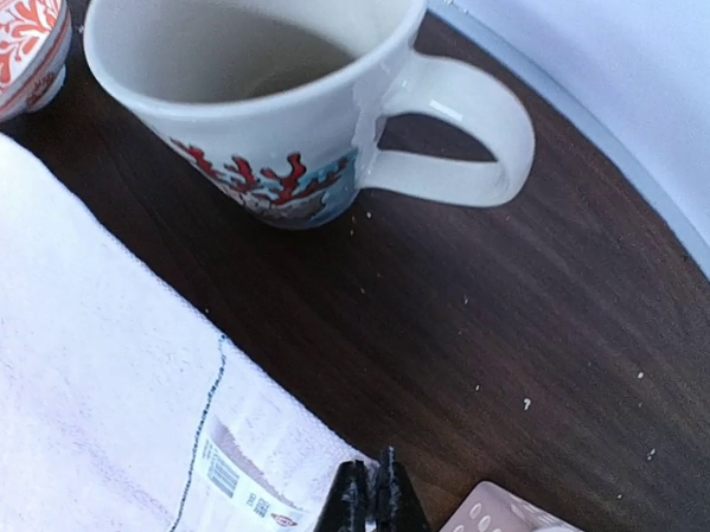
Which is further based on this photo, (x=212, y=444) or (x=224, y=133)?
(x=212, y=444)

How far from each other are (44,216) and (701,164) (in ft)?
1.380

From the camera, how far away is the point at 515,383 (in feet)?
0.661

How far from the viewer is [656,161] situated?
0.225 metres

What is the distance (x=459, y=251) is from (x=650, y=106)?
0.168 meters

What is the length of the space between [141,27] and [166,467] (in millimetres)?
201

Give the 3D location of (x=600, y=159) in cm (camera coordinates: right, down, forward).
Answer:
(16.1, -7.0, 22.4)

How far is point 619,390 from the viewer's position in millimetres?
203

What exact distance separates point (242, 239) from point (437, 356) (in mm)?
120

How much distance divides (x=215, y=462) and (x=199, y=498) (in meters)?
0.028

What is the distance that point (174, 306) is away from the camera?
187mm

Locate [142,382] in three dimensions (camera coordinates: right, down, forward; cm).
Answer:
(-11.1, 6.0, 18.4)

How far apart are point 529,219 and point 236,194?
16.1 centimetres

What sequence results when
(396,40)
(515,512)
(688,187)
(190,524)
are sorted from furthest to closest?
(688,187)
(190,524)
(515,512)
(396,40)

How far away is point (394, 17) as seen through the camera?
9.6 cm

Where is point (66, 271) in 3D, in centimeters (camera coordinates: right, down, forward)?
(-16.4, 0.4, 18.9)

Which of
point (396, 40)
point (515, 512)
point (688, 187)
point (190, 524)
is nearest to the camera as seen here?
point (396, 40)

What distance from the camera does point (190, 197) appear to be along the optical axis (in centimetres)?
21.2

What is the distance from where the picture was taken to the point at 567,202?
0.219 metres

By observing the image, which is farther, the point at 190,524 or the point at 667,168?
the point at 667,168

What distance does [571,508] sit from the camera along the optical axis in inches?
7.47

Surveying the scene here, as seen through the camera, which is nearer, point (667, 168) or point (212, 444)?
point (212, 444)

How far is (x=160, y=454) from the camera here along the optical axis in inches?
7.13
